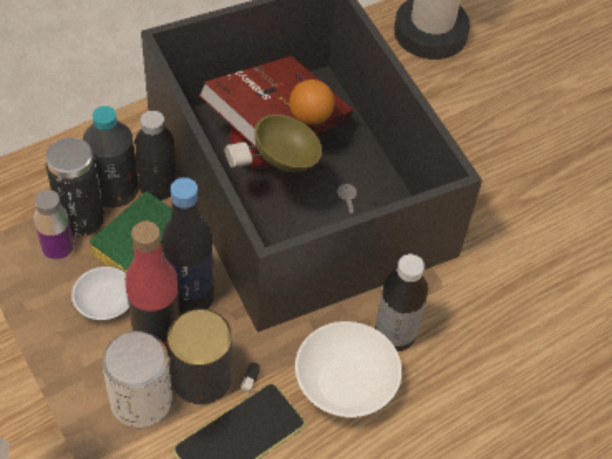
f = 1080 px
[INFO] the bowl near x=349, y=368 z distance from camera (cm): 135
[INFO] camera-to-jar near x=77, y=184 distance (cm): 136
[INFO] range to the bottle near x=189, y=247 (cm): 127
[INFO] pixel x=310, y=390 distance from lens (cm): 132
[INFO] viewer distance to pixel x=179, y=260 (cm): 129
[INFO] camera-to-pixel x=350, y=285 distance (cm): 139
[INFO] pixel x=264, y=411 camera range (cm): 131
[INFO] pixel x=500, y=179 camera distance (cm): 155
